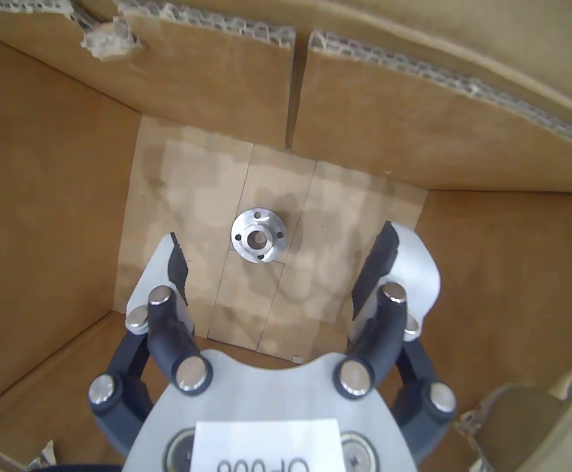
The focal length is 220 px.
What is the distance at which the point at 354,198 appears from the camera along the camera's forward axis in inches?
8.38

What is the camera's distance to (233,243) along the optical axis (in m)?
0.216

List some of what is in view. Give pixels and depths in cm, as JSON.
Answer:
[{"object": "flange", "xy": [258, 237], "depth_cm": 21.8}]

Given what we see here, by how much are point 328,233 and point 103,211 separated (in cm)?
21.5

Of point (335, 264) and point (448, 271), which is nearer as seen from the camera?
point (448, 271)

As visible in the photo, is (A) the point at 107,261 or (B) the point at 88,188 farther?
(A) the point at 107,261

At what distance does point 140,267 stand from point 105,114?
0.149 meters

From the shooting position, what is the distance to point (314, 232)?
0.219m

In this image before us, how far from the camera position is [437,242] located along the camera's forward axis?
19.1cm

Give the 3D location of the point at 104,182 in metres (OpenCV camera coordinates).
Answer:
(-0.164, -0.048, 0.182)

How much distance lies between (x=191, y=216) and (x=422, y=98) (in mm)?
204

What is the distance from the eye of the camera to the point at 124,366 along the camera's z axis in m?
0.074

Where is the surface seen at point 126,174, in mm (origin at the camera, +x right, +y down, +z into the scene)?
(-160, -61, 202)

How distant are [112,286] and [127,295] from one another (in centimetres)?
1.7

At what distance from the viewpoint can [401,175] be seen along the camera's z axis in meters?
0.180

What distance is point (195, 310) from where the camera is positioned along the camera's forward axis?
0.765 feet

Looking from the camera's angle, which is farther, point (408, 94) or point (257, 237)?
point (257, 237)

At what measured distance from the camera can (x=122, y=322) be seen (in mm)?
230
